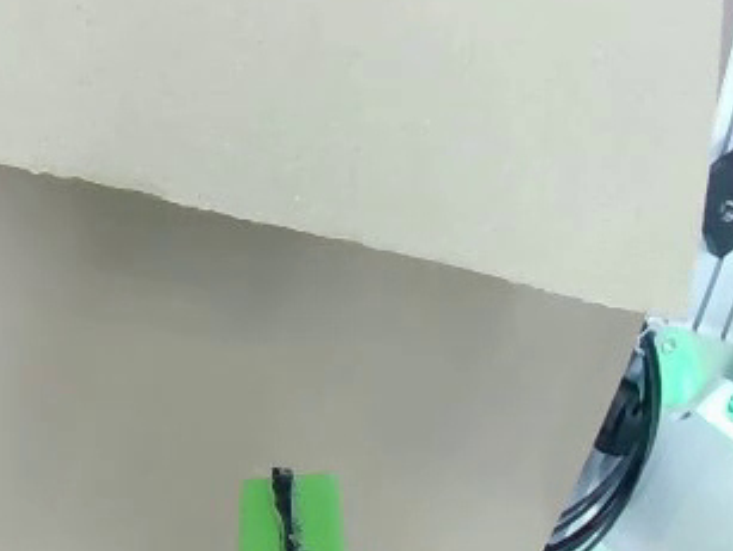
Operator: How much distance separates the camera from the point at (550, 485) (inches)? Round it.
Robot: 18 inches.
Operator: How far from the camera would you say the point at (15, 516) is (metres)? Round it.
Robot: 0.39 metres.
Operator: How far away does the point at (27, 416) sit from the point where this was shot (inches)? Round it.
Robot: 15 inches.
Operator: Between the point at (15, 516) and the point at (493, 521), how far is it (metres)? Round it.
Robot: 0.25 metres.
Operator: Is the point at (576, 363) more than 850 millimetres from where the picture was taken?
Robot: No.
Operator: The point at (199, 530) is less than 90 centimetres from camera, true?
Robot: Yes.
